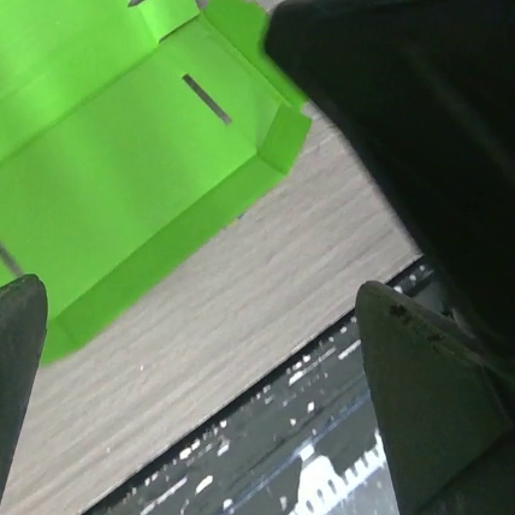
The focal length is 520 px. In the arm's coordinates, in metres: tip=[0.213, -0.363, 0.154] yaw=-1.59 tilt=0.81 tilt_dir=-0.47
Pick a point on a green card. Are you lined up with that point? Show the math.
Green card: pixel (104, 123)
Going straight down, the gripper lands at: (109, 235)
Gap right in the picture ~ 0.006 m
Gap up in the picture ~ 0.052 m
Picture right, in the arm's axes = (cos(yaw), sin(yaw)) = (cos(-1.59), sin(-1.59)) = (-0.019, -1.000)
Picture up, in the arm's axes = (-sin(yaw), cos(yaw)) = (1.000, -0.019)
Move = gap right * picture right + gap up * picture up = 0.006 * (-0.019, -1.000) + 0.052 * (1.000, -0.019) = (0.052, -0.007) m
New position = tip + move = (0.213, -0.363) + (0.052, -0.007) = (0.265, -0.370) m
Distance to move = sqrt(0.052**2 + (-0.007)**2) = 0.052 m
Lined up (within 0.02 m)? 0.052 >= 0.02, so no
